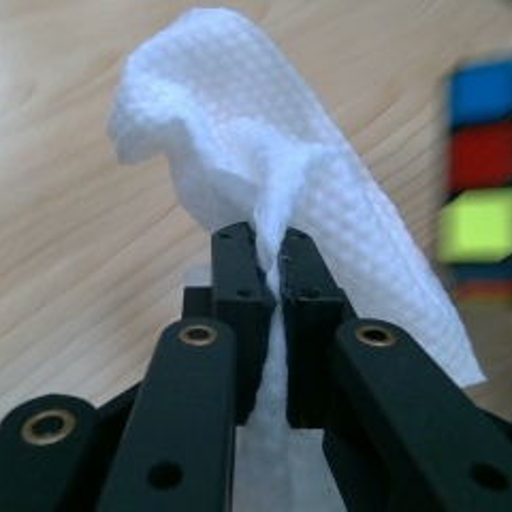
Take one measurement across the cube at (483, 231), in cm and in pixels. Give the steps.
True span: about 1.7 cm
Endpoints: (483, 190), (483, 261)
Span in the image = 261 - 190 = 71 px
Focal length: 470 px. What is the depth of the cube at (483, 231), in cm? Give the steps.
Distance = focal length * true span / span in the image = 470 * 1.7 / 71 = 11.3 cm
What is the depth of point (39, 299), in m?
0.161
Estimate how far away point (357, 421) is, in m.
0.071
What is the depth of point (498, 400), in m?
0.171
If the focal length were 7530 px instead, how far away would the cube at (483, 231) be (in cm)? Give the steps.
Distance = focal length * true span / span in the image = 7530 * 1.7 / 71 = 180.3 cm
